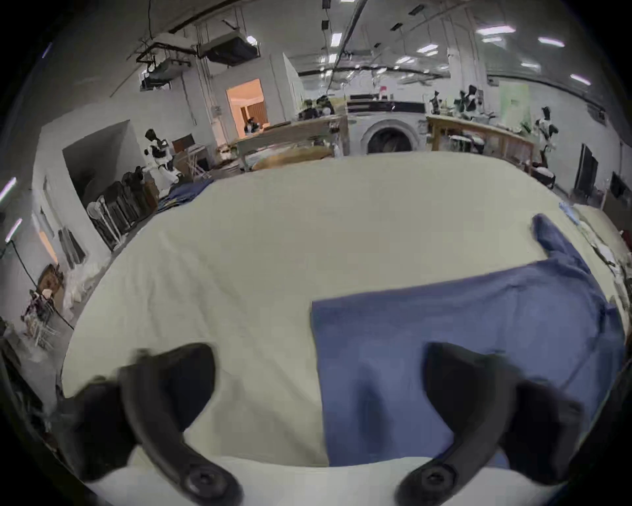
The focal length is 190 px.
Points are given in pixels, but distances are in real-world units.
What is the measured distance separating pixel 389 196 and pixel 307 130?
40.62 inches

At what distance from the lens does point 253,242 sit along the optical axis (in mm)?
355

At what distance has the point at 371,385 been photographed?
145 mm

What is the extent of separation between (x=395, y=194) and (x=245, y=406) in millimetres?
496

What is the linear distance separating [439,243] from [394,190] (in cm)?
22.4

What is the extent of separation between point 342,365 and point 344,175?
0.56 metres

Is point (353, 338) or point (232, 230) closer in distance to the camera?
point (353, 338)

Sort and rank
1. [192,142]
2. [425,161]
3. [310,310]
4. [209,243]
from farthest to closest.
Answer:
1. [192,142]
2. [425,161]
3. [209,243]
4. [310,310]

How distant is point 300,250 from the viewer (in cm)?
31.5

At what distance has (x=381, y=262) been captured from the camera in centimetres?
26.7

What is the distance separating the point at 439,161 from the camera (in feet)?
2.05

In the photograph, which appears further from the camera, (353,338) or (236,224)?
(236,224)

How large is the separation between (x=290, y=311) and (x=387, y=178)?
482 mm

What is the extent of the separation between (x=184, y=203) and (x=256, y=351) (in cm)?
76.3

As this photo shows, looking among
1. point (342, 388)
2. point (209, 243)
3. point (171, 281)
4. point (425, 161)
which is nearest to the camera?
point (342, 388)

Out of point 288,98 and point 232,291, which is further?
point 288,98

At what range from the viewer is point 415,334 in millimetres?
171

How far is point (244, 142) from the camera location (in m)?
1.13

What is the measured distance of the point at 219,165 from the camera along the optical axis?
4670mm

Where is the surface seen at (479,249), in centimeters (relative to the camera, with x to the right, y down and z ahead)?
(28.6, -0.7, 24.6)

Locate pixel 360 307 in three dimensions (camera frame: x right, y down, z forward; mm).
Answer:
(52, 63, 211)

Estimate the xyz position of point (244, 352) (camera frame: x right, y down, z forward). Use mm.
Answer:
(-84, 116, 190)

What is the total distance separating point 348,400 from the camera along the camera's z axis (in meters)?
0.14
